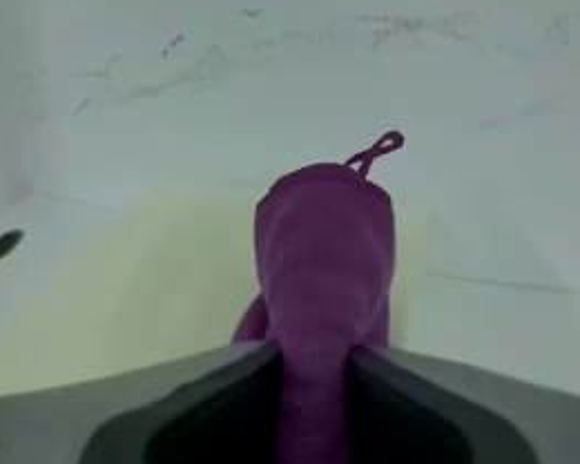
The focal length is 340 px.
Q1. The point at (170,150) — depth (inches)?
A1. About 10.7 inches from the camera.

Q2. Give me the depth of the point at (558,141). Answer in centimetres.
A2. 13.8 centimetres or so.

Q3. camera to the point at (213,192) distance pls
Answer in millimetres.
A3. I'd say 280 millimetres.

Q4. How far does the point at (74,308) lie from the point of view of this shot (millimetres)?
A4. Maybe 288 millimetres.

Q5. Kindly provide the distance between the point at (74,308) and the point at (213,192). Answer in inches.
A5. Somewhere around 6.8 inches.

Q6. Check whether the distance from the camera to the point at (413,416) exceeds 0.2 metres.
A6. No.

